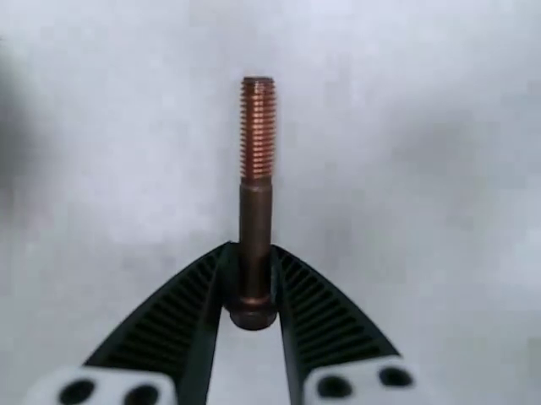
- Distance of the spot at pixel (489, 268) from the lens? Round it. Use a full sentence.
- The camera's distance to the spot at pixel (489, 268) comes out to 6 inches.
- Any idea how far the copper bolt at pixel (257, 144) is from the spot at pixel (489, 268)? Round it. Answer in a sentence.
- The distance of the copper bolt at pixel (257, 144) from the spot at pixel (489, 268) is about 4 inches.
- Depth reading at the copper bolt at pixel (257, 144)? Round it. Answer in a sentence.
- Along the camera's viewing axis, the copper bolt at pixel (257, 144) is 5 inches out.
